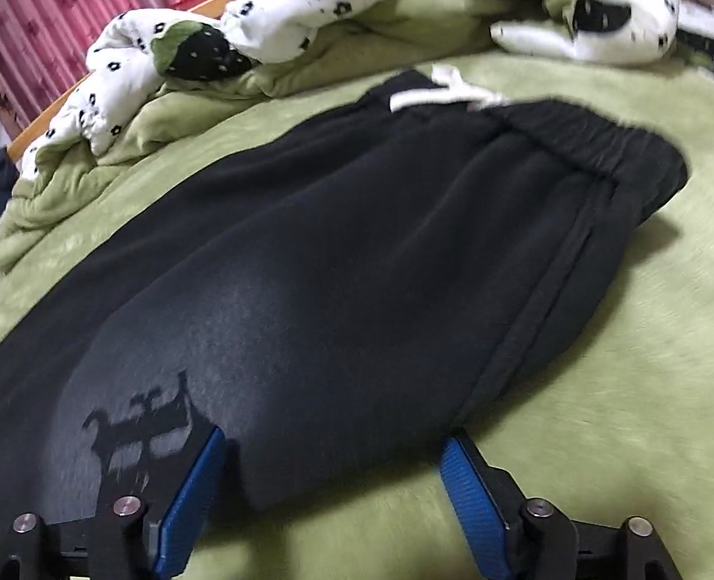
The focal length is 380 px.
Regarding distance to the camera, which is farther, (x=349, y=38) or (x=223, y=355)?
(x=349, y=38)

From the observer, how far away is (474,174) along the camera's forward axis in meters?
0.15

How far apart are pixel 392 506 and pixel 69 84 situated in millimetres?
2583

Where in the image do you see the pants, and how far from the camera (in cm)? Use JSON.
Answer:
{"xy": [324, 298], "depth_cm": 13.9}

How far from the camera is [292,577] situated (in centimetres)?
9.3

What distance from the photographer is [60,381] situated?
170 millimetres

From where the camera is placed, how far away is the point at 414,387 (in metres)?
0.11

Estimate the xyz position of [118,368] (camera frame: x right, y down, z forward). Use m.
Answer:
(-0.113, 0.035, 0.150)

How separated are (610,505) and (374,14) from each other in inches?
22.81

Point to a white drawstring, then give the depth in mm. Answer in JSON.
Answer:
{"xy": [452, 90], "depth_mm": 226}

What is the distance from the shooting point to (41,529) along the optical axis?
47mm

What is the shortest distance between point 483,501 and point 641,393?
7.4 cm

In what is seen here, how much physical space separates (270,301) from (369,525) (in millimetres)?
90

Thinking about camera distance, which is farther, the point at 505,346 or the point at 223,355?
the point at 223,355

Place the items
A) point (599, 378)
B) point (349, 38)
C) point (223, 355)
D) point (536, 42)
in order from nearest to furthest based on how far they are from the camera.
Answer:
1. point (599, 378)
2. point (223, 355)
3. point (536, 42)
4. point (349, 38)

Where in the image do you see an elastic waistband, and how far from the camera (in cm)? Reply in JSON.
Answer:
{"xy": [586, 145], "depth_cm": 14.0}

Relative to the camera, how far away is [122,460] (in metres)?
0.12

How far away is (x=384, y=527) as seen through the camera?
9.9 centimetres

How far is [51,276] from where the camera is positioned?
1.271 feet

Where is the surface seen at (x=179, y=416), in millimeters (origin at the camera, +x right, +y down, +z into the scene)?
(-67, 47, 125)
